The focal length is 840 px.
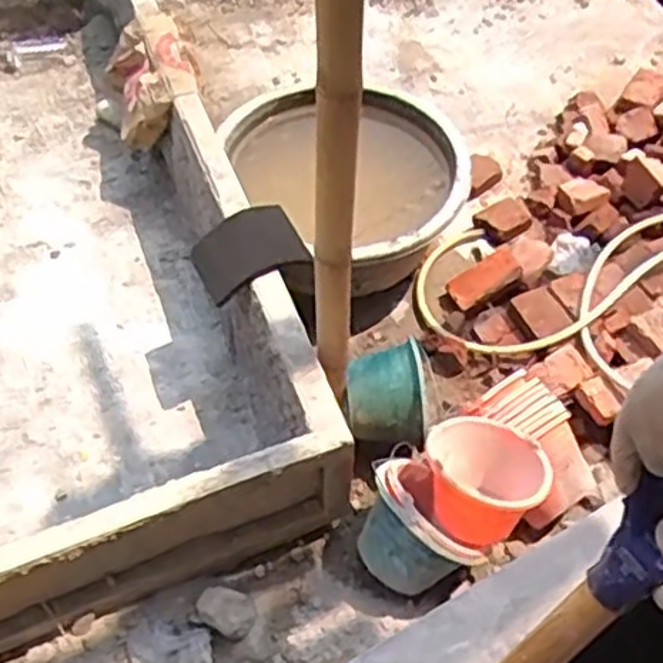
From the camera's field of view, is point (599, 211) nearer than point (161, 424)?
No

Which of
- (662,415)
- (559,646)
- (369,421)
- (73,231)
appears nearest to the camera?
(662,415)

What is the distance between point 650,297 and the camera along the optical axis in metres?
2.070

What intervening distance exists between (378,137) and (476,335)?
0.587 m

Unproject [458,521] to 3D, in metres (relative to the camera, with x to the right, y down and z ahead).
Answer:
(0.249, 0.372, 1.650)

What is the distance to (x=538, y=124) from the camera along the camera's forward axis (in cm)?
268.2

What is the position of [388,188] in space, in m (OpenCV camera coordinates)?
(0.150, -0.376, 2.217)

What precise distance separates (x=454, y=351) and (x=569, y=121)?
96.1 cm

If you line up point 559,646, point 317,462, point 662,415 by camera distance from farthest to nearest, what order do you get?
point 317,462, point 559,646, point 662,415

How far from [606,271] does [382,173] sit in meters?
0.629

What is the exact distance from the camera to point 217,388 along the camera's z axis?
2.039m

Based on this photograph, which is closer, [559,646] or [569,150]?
[559,646]

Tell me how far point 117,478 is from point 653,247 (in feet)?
4.730

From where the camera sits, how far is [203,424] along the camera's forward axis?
1.971 meters

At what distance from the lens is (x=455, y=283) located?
2202 millimetres

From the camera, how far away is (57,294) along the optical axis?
218.7 cm

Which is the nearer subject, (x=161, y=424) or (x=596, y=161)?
(x=161, y=424)

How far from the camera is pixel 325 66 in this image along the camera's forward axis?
3.888 feet

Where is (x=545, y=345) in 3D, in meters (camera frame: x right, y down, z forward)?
(0.516, 0.034, 2.033)

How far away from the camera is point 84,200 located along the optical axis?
8.021 ft

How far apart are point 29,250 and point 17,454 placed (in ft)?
2.082

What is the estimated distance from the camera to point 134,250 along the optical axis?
2.354 m

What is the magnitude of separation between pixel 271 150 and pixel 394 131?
351mm
